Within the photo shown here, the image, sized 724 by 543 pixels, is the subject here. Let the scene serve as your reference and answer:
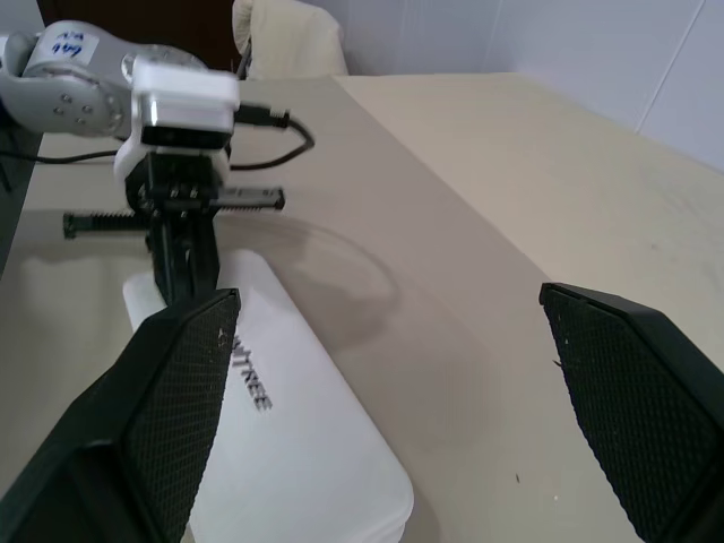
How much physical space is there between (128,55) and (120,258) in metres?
0.141

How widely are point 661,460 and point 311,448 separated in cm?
18.2

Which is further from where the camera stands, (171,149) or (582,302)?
(171,149)

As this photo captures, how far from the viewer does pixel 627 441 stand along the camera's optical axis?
0.235ft

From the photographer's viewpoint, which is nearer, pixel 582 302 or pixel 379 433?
pixel 582 302

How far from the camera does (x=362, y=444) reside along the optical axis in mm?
227

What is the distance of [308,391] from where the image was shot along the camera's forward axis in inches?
9.75

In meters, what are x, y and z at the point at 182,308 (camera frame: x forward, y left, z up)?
(0.080, 0.031, -0.007)

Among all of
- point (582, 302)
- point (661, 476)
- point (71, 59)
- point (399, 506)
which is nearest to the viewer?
point (661, 476)

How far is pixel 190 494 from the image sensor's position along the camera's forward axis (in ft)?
0.235

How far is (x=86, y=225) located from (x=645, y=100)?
2.594 ft

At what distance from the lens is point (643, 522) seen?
68 millimetres

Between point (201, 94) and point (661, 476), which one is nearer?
point (661, 476)

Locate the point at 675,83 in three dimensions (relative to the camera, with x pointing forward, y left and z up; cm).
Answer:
(65.4, -47.6, 27.5)

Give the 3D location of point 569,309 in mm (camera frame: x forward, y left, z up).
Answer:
(90, -43, -8)

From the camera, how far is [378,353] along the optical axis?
0.281m

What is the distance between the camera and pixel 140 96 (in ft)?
0.717

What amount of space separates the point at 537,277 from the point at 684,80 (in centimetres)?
51.2

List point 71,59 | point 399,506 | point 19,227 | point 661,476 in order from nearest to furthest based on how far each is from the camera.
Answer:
point 661,476 → point 399,506 → point 71,59 → point 19,227

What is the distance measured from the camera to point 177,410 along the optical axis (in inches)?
2.64

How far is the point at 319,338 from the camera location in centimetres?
28.6

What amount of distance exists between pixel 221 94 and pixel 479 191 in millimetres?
325

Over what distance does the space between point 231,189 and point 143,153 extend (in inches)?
2.07
